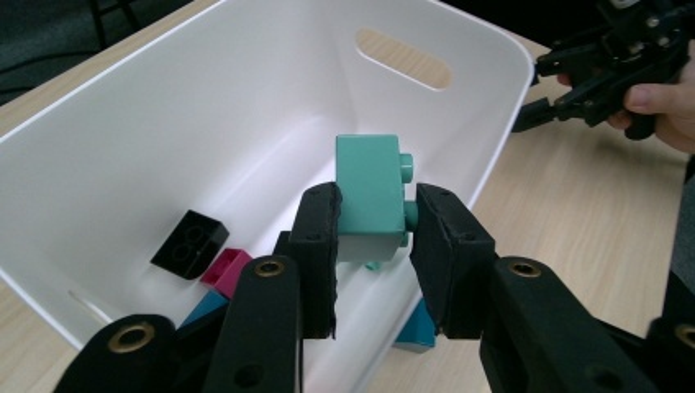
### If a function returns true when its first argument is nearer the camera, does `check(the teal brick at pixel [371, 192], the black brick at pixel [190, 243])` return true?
yes

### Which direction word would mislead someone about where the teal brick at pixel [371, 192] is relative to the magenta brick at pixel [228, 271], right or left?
left

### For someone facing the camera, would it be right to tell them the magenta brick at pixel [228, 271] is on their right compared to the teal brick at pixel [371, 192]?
yes

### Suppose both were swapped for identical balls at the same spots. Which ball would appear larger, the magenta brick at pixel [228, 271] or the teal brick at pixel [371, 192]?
the teal brick

